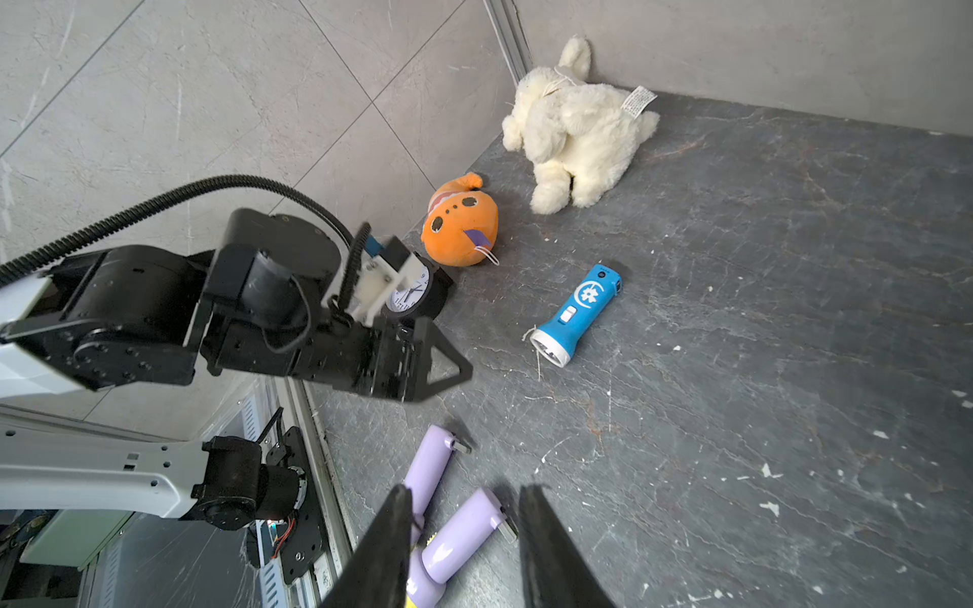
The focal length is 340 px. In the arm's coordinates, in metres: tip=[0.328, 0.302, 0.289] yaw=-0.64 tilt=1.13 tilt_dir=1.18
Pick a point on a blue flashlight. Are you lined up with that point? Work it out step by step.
Blue flashlight: pixel (555, 338)
Where the gripper would land if it went straight down: (614, 542)
Error right in the image ≈ -0.016 m
Error up in the image ≈ 0.167 m
Image right, in the arm's axes = (cos(yaw), sin(yaw)) = (cos(-0.64), sin(-0.64)) = (0.802, -0.597)
Image up, in the arm's axes = (-sin(yaw), cos(yaw)) = (0.597, 0.802)
Move = error right × image right + error up × image up = -0.016 × (0.802, -0.597) + 0.167 × (0.597, 0.802) = (0.087, 0.143) m
New position = tip + move = (0.328, 0.302) + (0.087, 0.143) = (0.415, 0.445) m
Distance to move = √(0.087² + 0.143²) = 0.167 m
Lined up (within 0.02 m)? 0.167 ≥ 0.02, so no
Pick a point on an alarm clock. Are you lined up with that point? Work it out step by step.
Alarm clock: pixel (420, 300)
Where the gripper would land if it went straight down: (614, 542)
Error right in the image ≈ -0.202 m
Error up in the image ≈ 0.277 m
Image right, in the arm's axes = (cos(yaw), sin(yaw)) = (cos(-0.64), sin(-0.64)) = (0.802, -0.597)
Image up, in the arm's axes = (-sin(yaw), cos(yaw)) = (0.597, 0.802)
Move = error right × image right + error up × image up = -0.202 × (0.802, -0.597) + 0.277 × (0.597, 0.802) = (0.003, 0.343) m
New position = tip + move = (0.328, 0.302) + (0.003, 0.343) = (0.331, 0.645) m
Distance to move = √(0.003² + 0.343²) = 0.343 m
Lined up (within 0.02 m)? 0.343 ≥ 0.02, so no
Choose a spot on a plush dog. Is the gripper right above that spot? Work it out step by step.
Plush dog: pixel (579, 138)
Where the gripper would land if it went straight down: (614, 542)
Error right in the image ≈ 0.059 m, ignoring height (the point only appears left of the landing spot because of the viewpoint)
Error up in the image ≈ 0.388 m
Image right, in the arm's axes = (cos(yaw), sin(yaw)) = (cos(-0.64), sin(-0.64)) = (0.802, -0.597)
Image up, in the arm's axes = (-sin(yaw), cos(yaw)) = (0.597, 0.802)
Move = error right × image right + error up × image up = 0.059 × (0.802, -0.597) + 0.388 × (0.597, 0.802) = (0.279, 0.276) m
New position = tip + move = (0.328, 0.302) + (0.279, 0.276) = (0.607, 0.578) m
Distance to move = √(0.279² + 0.276²) = 0.392 m
Lined up (within 0.02 m)? 0.392 ≥ 0.02, so no
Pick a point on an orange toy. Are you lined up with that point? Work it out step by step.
Orange toy: pixel (464, 216)
Where the gripper would land if it went straight down: (614, 542)
Error right in the image ≈ -0.105 m
Error up in the image ≈ 0.343 m
Image right, in the arm's axes = (cos(yaw), sin(yaw)) = (cos(-0.64), sin(-0.64)) = (0.802, -0.597)
Image up, in the arm's axes = (-sin(yaw), cos(yaw)) = (0.597, 0.802)
Move = error right × image right + error up × image up = -0.105 × (0.802, -0.597) + 0.343 × (0.597, 0.802) = (0.121, 0.338) m
New position = tip + move = (0.328, 0.302) + (0.121, 0.338) = (0.449, 0.640) m
Distance to move = √(0.121² + 0.338²) = 0.359 m
Lined up (within 0.02 m)? 0.359 ≥ 0.02, so no
